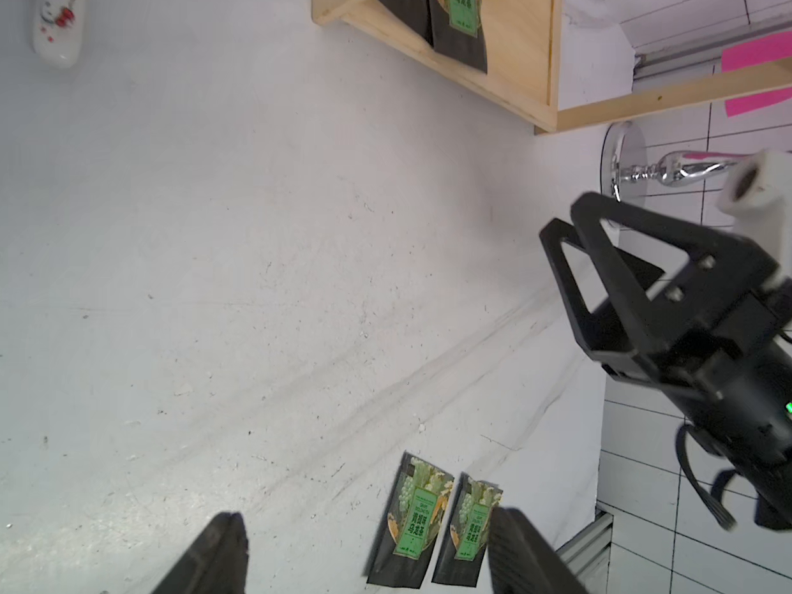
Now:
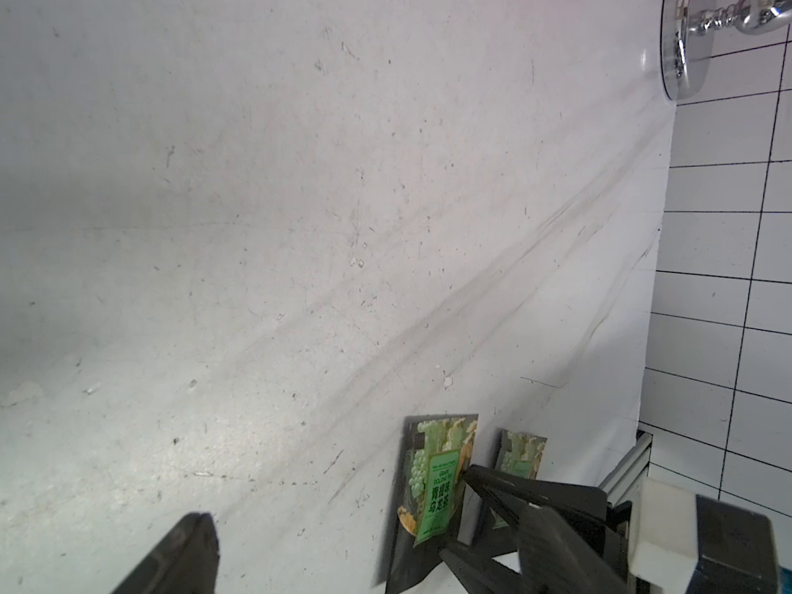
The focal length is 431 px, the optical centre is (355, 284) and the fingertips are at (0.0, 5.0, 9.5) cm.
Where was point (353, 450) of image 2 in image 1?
[351, 464]
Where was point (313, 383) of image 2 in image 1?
[330, 411]
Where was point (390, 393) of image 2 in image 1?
[380, 428]
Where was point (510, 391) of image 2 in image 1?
[472, 445]
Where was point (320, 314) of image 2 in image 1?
[338, 365]
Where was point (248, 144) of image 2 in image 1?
[308, 260]
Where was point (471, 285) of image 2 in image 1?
[442, 358]
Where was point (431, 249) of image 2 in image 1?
[413, 329]
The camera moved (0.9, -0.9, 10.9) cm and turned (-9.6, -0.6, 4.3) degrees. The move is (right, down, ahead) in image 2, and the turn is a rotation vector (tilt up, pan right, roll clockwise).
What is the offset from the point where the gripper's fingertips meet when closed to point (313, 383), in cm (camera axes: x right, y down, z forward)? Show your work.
In image 1: (330, 411)
Lens distortion: small, but non-square pixels can throw off triangulation
Estimated depth ≈ 18.8 cm
Right of the camera ≈ -1.9 cm
Down from the camera ≈ 4.1 cm
Offset = (right, down, depth) - fingertips = (-1.9, 4.1, 18.8) - (0.0, 5.0, 9.5) = (-1.9, -0.9, 9.3) cm
Would the fingertips close on that exact spot? no
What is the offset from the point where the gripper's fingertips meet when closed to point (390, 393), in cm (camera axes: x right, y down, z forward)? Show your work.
In image 1: (380, 428)
Lens distortion: small, but non-square pixels can throw off triangulation
Estimated depth ≈ 22.5 cm
Right of the camera ≈ 1.8 cm
Down from the camera ≈ 5.3 cm
Offset = (right, down, depth) - fingertips = (1.8, 5.3, 22.5) - (0.0, 5.0, 9.5) = (1.8, 0.3, 13.0) cm
Would the fingertips close on that exact spot? no
